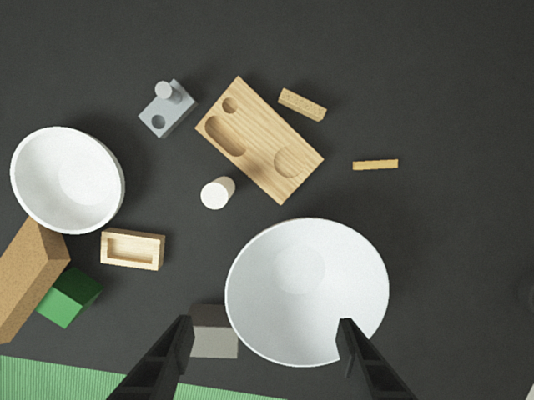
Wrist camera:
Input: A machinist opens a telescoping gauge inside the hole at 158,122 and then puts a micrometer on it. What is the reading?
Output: 1.9cm
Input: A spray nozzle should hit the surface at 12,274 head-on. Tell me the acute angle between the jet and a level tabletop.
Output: 54 degrees
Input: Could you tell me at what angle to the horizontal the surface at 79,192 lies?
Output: 0 degrees
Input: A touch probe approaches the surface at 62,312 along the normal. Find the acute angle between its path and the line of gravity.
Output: 0 degrees
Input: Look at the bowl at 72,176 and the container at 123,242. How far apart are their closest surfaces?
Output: 1.1cm
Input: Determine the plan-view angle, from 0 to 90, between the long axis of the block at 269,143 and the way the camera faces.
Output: 43 degrees
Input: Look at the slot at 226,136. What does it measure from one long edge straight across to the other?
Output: 3.1cm
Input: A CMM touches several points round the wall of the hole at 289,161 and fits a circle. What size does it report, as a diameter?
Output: 4.5cm
